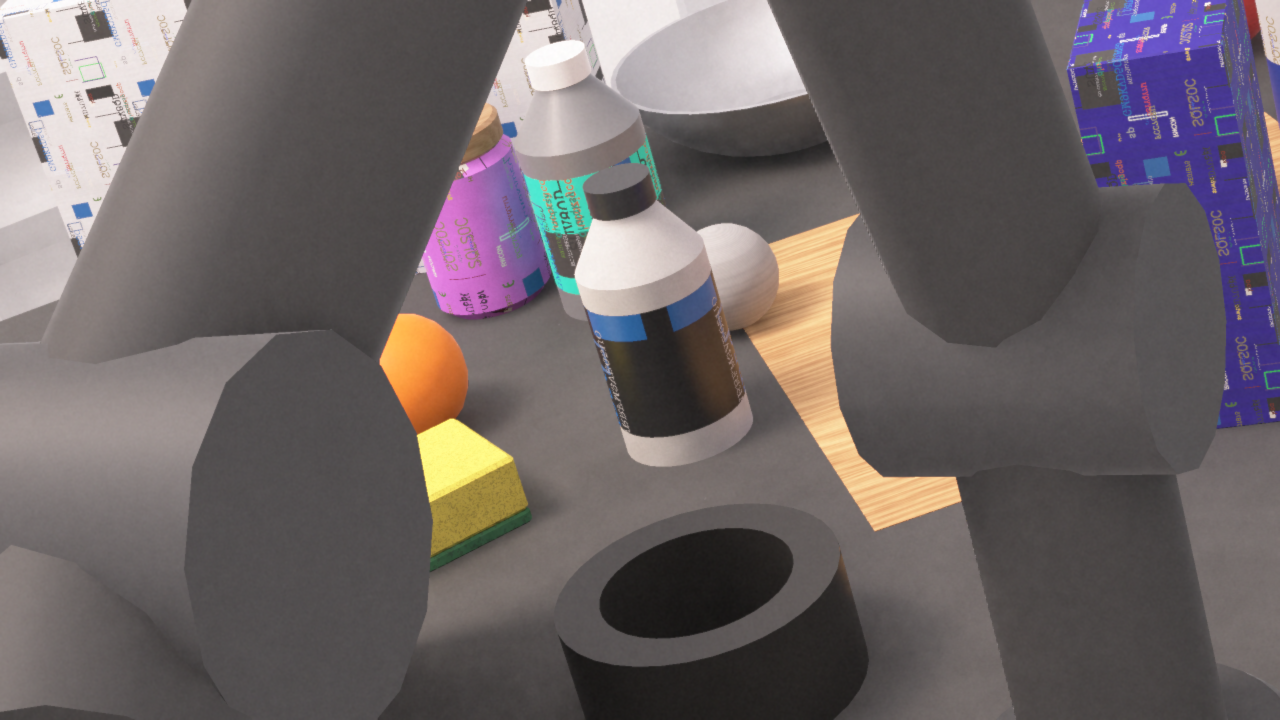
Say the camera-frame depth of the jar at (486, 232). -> Approximately 148 centimetres
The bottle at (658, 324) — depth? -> Approximately 128 centimetres
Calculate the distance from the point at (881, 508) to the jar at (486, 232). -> Approximately 33 centimetres
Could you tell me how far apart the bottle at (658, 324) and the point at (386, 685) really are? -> Approximately 66 centimetres
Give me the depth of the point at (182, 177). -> Approximately 61 centimetres
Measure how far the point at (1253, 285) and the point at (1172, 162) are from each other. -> Approximately 6 centimetres
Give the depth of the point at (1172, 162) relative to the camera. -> Approximately 116 centimetres
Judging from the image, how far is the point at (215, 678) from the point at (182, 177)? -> Approximately 11 centimetres
